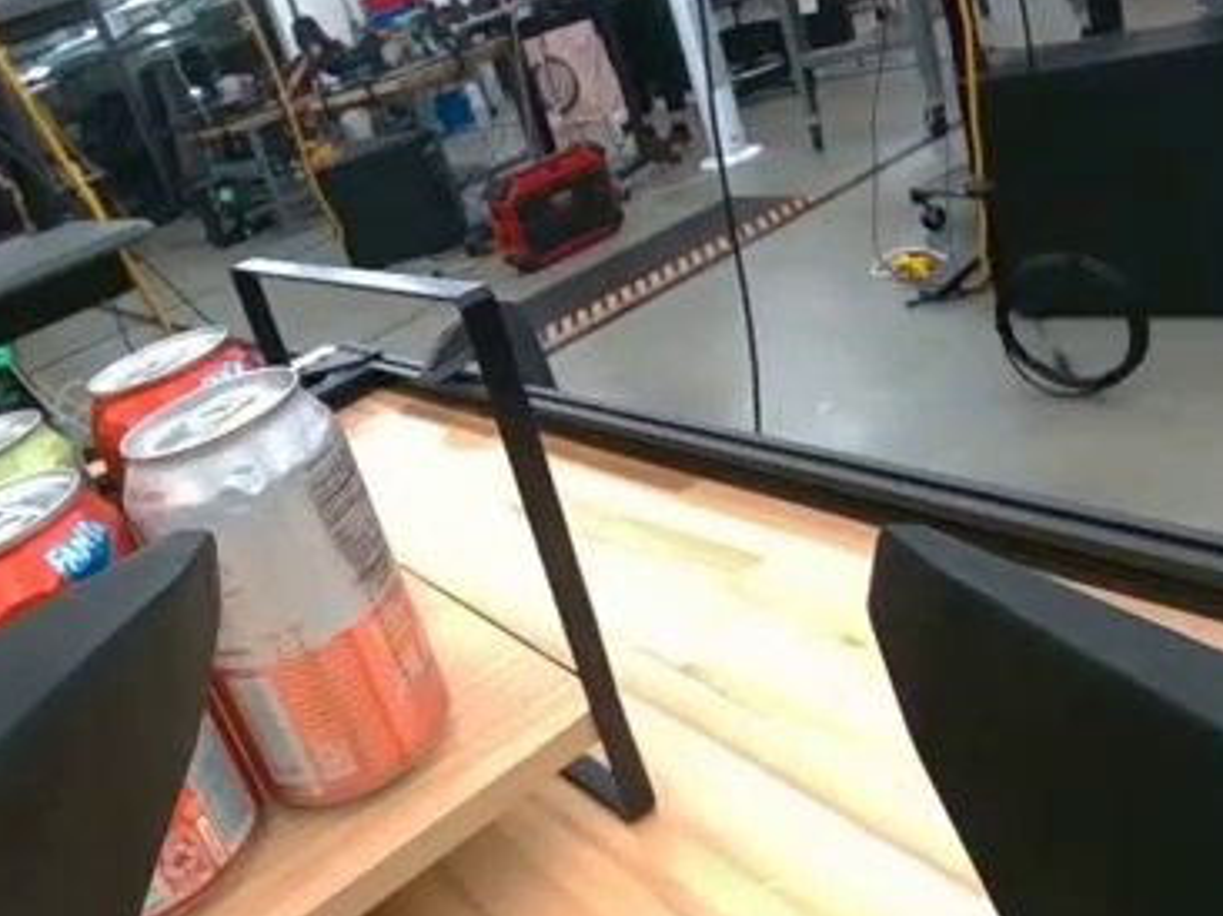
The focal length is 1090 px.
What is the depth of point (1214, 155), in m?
2.00
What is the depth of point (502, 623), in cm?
39.2
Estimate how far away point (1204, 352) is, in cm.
200.6
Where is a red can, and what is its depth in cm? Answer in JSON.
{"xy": [185, 359], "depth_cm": 38.7}
